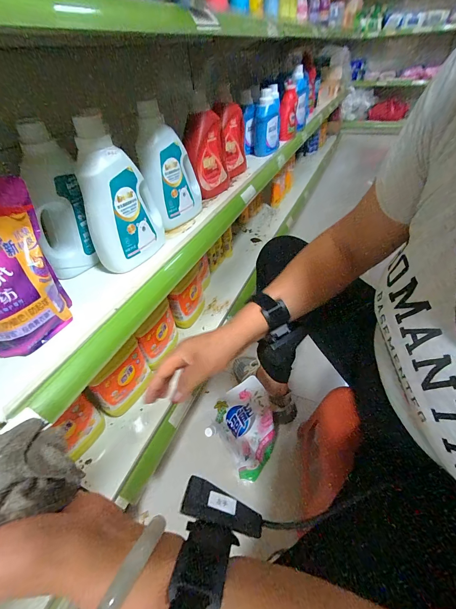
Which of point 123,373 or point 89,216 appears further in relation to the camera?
point 123,373

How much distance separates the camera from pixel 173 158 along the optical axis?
64.5cm

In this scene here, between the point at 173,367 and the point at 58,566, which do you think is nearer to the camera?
the point at 58,566

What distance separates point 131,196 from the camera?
21.12 inches

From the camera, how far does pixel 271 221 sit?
4.611 feet

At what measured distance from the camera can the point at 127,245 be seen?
56.3 centimetres

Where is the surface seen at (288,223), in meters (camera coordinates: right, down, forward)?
(0.312, -0.414, 1.421)

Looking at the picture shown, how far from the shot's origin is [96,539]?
20.0 centimetres

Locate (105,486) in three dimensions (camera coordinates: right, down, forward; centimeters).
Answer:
(-27.4, 40.7, 61.9)

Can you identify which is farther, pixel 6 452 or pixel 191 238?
pixel 191 238

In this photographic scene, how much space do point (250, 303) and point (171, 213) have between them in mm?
411

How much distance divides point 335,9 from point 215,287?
5.977 feet

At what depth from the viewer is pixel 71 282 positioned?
604 millimetres

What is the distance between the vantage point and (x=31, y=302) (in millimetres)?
419

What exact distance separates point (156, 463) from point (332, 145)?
2.674 metres

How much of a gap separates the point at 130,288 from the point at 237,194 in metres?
0.450

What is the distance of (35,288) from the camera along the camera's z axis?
0.424m

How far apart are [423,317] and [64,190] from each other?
603 mm

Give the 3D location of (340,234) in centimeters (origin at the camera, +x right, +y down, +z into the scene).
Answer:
(15.6, -9.7, 38.6)

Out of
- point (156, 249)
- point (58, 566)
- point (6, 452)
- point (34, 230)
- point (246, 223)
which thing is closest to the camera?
point (58, 566)

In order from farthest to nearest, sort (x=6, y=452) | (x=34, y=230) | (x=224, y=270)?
(x=224, y=270)
(x=34, y=230)
(x=6, y=452)

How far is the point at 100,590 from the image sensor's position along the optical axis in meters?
0.178

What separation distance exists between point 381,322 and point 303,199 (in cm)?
155.2
